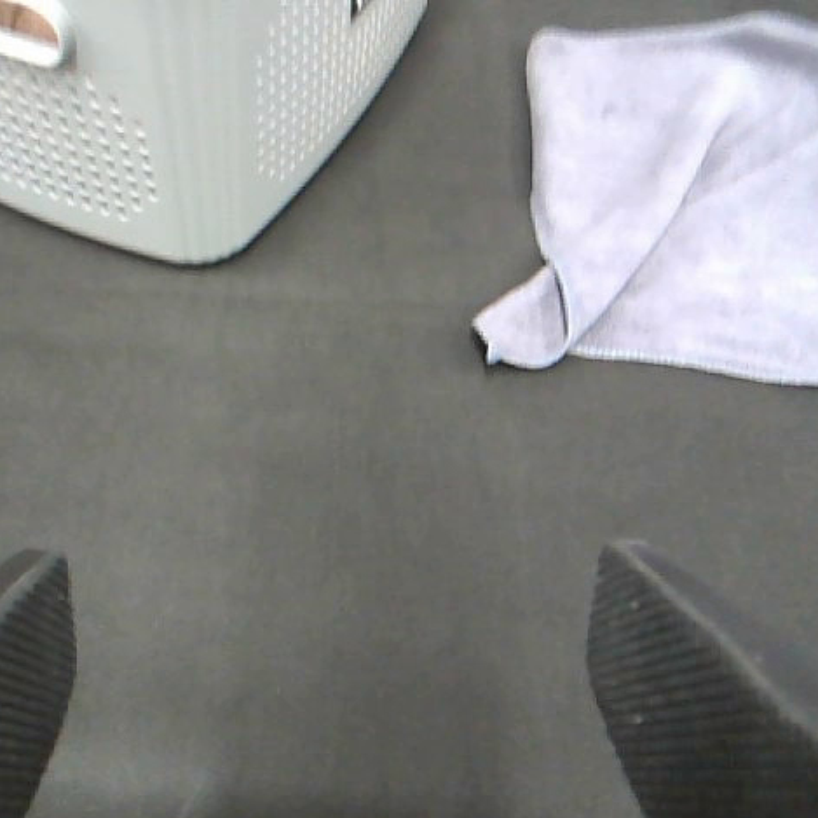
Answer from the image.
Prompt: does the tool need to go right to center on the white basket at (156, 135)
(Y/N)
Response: N.

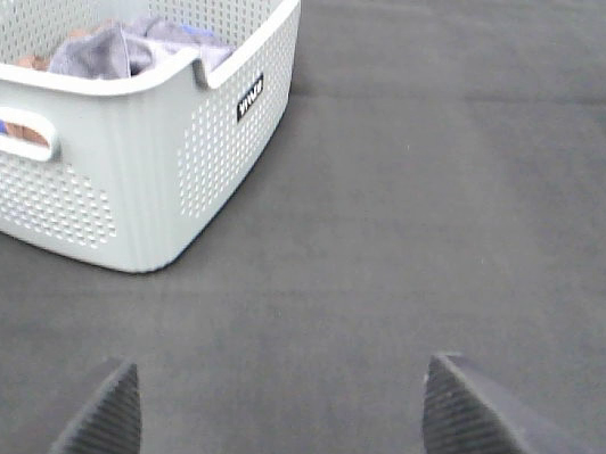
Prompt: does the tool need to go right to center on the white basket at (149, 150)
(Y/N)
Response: N.

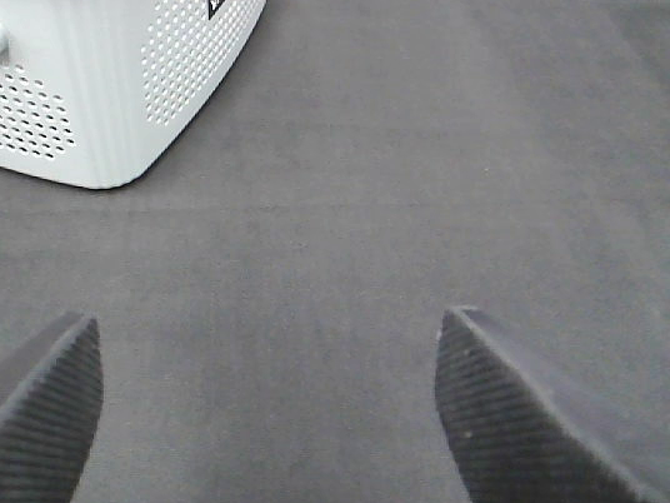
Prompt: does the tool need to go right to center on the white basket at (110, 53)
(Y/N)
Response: N.

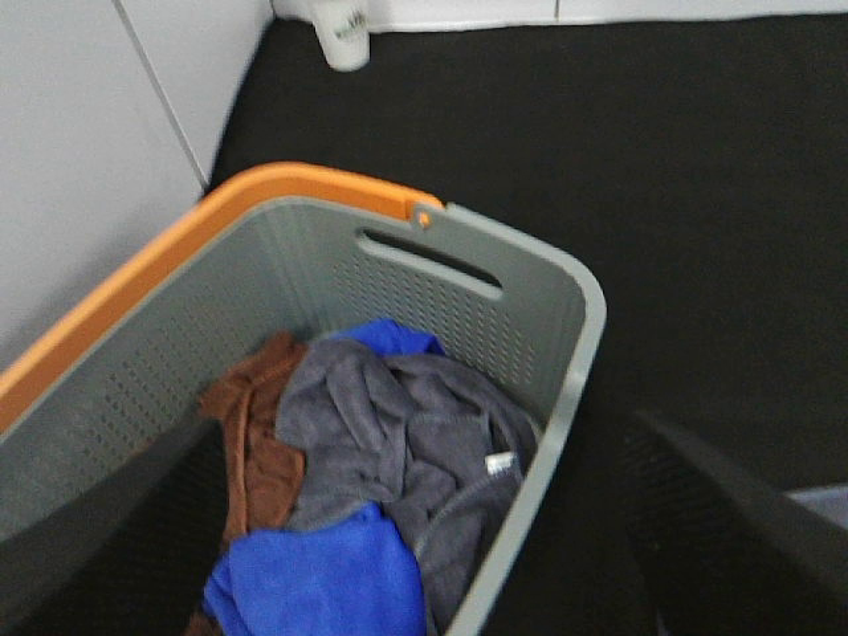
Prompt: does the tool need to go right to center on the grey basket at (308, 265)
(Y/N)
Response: N.

